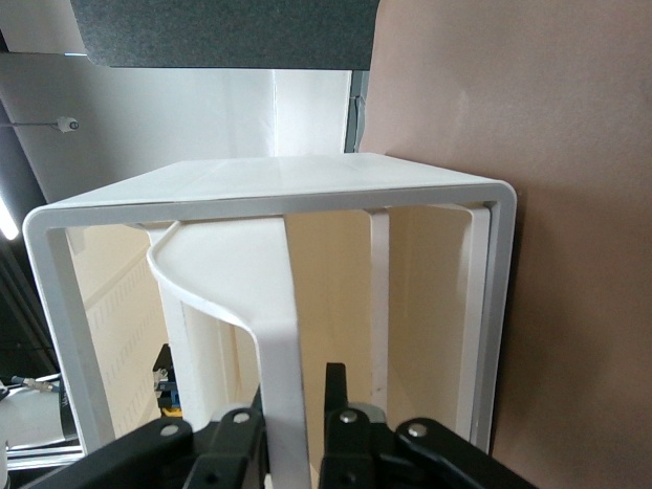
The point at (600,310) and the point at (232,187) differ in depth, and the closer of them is the point at (600,310).
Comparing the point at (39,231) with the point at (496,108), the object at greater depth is the point at (496,108).
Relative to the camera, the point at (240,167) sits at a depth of 0.41 m.
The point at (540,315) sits 0.25 m from the camera.
